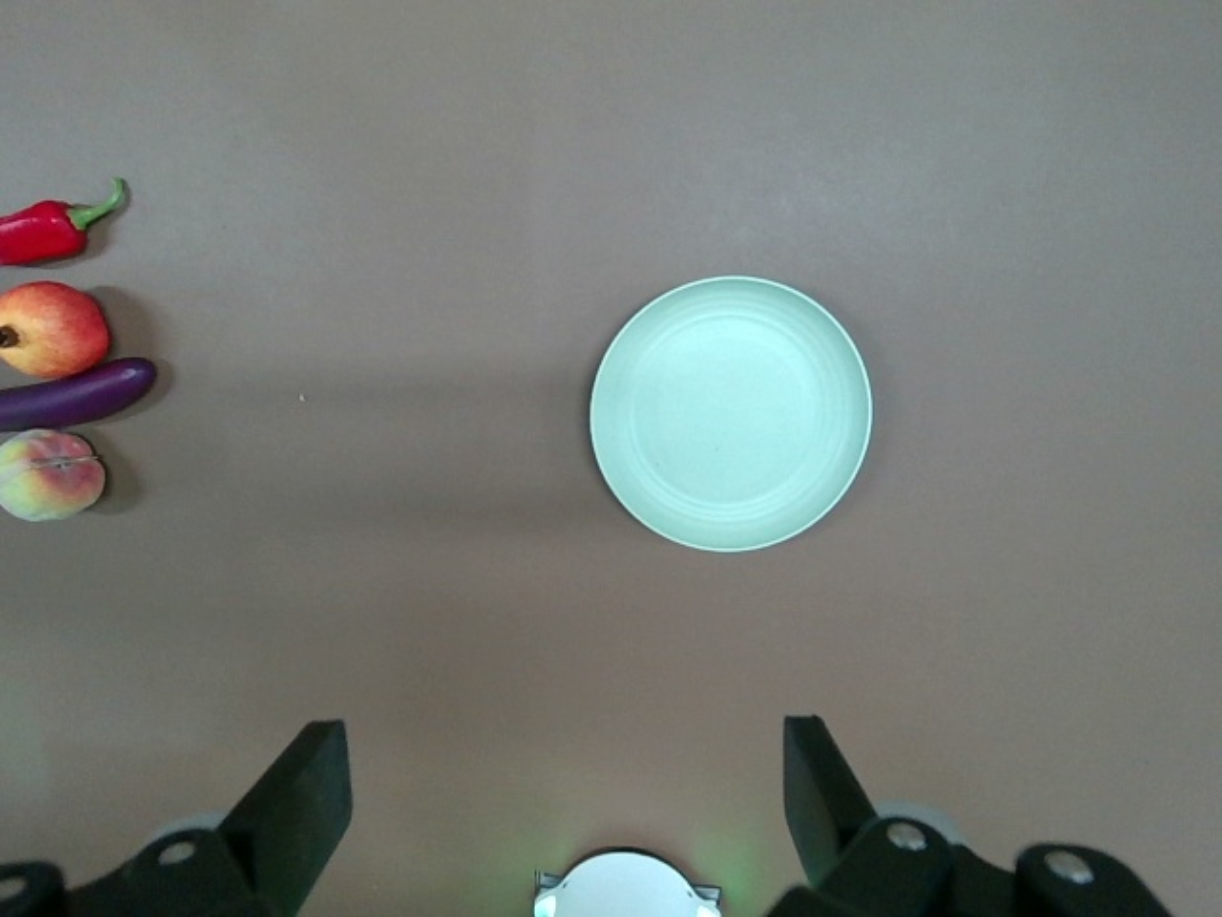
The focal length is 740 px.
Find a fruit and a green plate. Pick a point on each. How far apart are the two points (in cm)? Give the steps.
Fruit: pixel (52, 325), depth ≈ 56.7 cm
Green plate: pixel (732, 411), depth ≈ 60.8 cm
Difference in the image plane ≈ 53.6 cm
Depth difference = 60.8 - 56.7 = 4.1 cm
Distance = √(difference in the image plane² + depth difference²) = √(53.6² + 4.1²) = 53.8 cm
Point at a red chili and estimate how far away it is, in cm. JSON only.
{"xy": [44, 230], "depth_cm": 58.7}
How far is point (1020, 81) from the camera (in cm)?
53.9
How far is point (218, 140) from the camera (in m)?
0.593
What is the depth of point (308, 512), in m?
0.665
